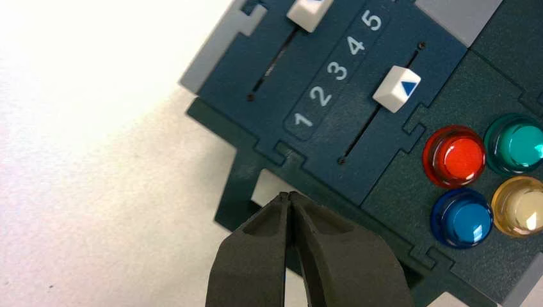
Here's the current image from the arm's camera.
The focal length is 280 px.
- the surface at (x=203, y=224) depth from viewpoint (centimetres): 22
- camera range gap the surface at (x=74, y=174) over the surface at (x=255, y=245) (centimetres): 13
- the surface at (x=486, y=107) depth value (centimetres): 14
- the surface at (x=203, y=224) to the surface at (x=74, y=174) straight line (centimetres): 10
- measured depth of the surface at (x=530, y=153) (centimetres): 14
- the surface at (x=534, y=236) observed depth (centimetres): 15
